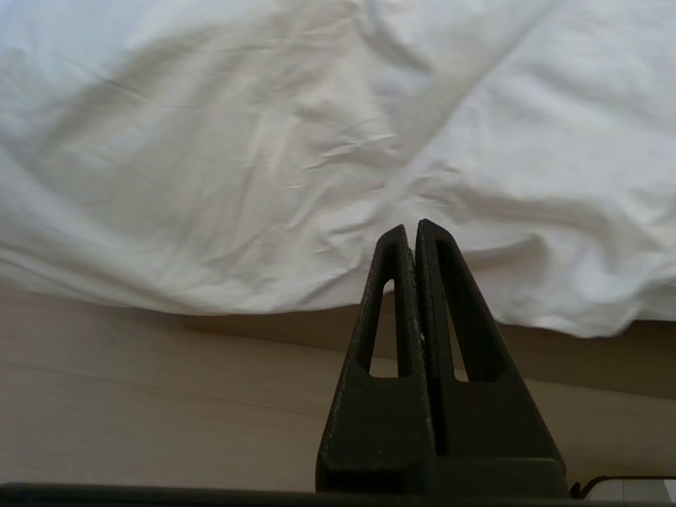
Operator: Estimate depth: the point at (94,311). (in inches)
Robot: Somewhere near 37.7in.
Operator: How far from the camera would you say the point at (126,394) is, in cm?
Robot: I'd estimate 83.6cm.
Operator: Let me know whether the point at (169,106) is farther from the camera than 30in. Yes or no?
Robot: No
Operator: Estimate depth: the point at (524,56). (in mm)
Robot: Roughly 312mm.
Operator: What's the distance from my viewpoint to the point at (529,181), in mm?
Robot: Looks like 284mm.
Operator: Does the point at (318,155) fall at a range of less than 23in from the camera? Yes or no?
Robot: Yes
